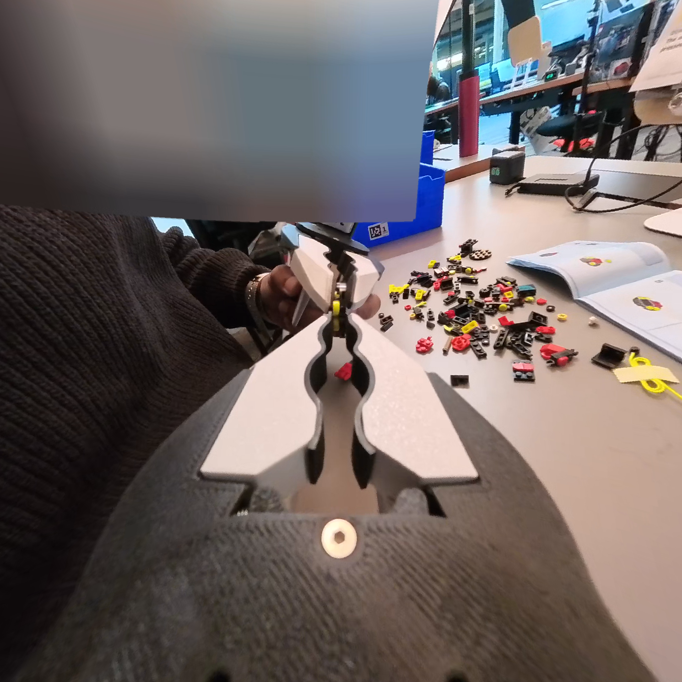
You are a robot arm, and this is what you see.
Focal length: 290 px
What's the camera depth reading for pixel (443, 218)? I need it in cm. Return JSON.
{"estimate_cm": 62.7}
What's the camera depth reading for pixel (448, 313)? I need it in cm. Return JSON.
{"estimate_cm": 34.5}
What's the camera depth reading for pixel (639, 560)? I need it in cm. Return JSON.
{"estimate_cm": 14.7}
